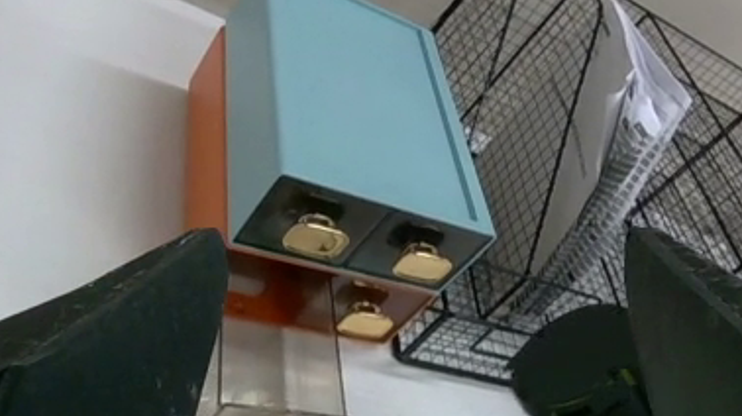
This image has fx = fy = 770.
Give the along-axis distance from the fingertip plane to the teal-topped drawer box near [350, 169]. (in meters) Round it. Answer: 0.21
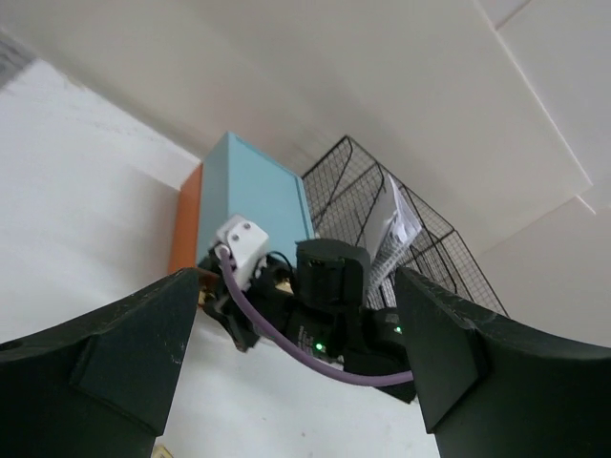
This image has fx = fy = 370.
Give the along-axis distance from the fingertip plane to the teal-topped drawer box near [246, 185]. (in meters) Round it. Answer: 0.30
